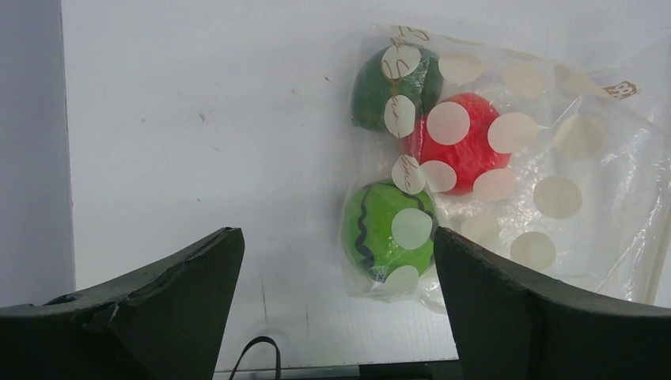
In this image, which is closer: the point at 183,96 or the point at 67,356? point at 67,356
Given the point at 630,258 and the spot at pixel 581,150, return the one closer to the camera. spot at pixel 581,150
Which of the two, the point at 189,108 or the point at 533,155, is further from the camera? point at 189,108
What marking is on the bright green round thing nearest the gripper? Dark wavy stripes
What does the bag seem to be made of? Clear plastic
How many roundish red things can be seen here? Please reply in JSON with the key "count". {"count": 1}
